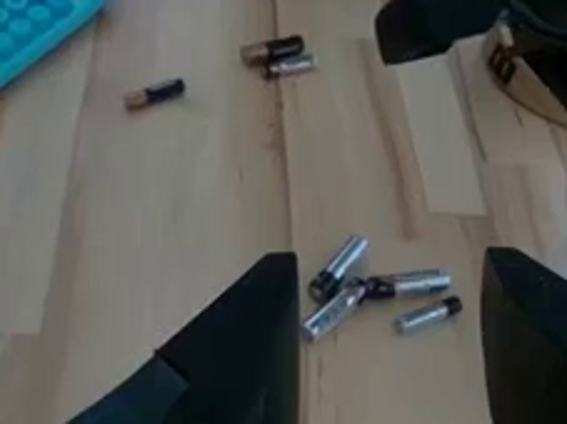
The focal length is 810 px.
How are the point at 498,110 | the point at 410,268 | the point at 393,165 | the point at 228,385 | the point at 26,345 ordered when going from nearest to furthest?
the point at 228,385 → the point at 26,345 → the point at 410,268 → the point at 393,165 → the point at 498,110

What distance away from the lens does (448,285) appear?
49.4 cm

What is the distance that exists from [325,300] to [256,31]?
248 millimetres

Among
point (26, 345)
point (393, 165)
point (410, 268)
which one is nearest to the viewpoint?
point (26, 345)

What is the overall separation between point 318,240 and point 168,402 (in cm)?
43.9

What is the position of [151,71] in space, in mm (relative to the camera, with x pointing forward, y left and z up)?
(573, 93, 100)

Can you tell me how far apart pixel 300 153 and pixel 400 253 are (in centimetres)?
9.8

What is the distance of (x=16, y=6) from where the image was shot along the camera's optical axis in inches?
21.90

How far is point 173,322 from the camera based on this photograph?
45.0cm

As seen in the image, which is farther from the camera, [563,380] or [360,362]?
[360,362]

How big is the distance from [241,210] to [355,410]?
5.59 inches

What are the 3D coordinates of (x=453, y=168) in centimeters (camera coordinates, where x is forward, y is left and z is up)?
(56.5, -11.9, 3.1)

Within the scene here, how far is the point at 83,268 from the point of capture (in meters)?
0.462

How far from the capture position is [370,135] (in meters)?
0.573

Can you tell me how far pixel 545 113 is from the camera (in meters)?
0.617

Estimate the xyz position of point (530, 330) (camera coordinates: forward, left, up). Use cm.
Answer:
(8.3, -2.5, -1.2)

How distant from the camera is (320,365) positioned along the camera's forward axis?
44.9 centimetres

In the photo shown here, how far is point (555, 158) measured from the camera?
593mm

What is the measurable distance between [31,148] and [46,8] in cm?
11.5

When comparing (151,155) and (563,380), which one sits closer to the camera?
(563,380)

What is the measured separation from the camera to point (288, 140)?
555 millimetres

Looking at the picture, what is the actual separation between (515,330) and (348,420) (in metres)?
0.357

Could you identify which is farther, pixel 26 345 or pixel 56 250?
pixel 56 250
